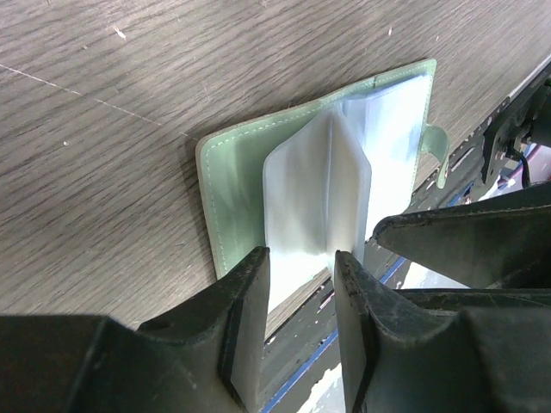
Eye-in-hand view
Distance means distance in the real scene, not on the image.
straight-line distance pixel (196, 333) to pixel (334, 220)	0.125 meters
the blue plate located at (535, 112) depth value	not found
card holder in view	yes
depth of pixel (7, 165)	0.098 meters
